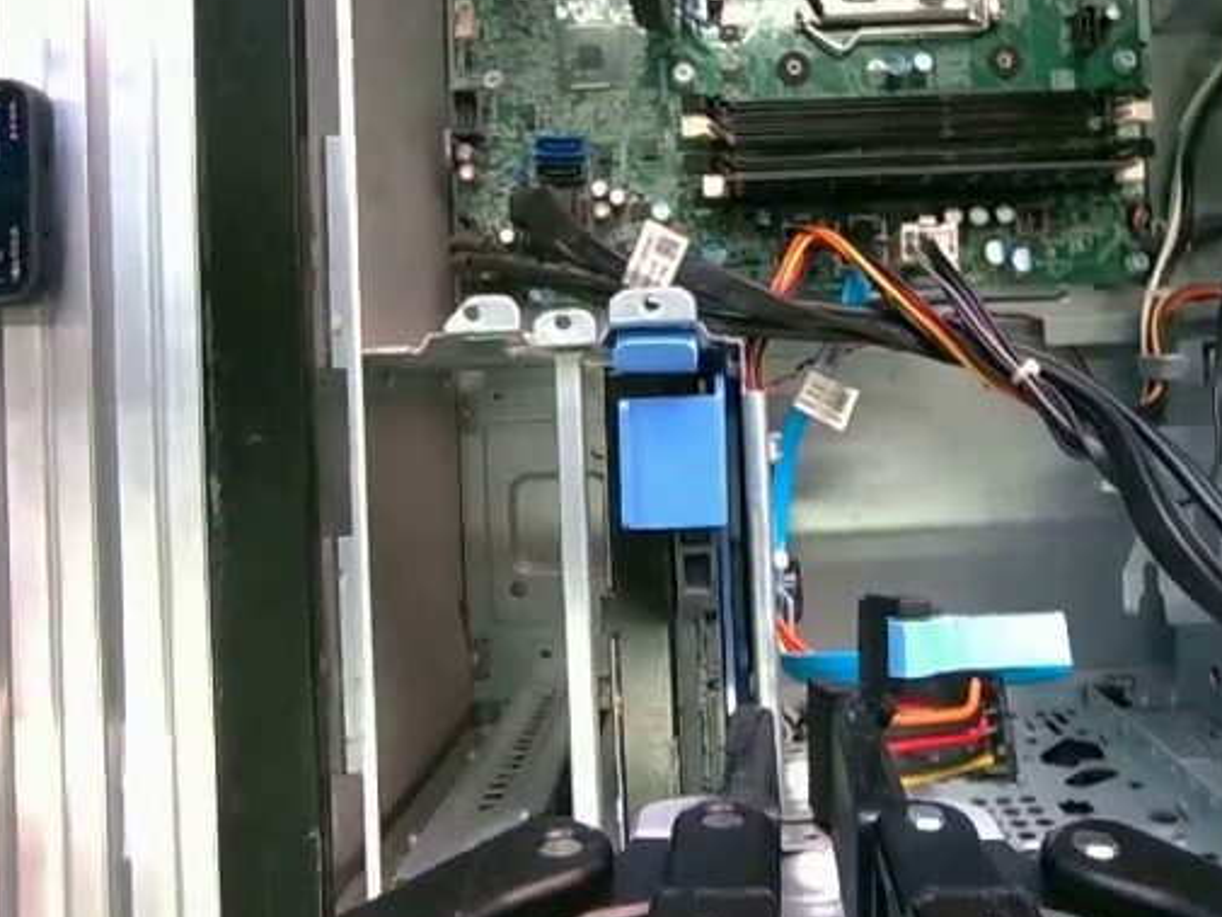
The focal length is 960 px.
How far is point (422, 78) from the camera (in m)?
0.303
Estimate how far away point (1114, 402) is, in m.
0.275
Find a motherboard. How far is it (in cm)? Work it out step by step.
Pixel: (763, 3)
Edge pixels: (451, 30), (1140, 30)
Size in pixels = 1140 - 451 = 689 px
Real size: about 24.3 cm
Depth = focal length * real size / size in pixels = 960 * 24.3 / 689 = 33.9 cm
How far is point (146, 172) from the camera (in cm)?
34.4
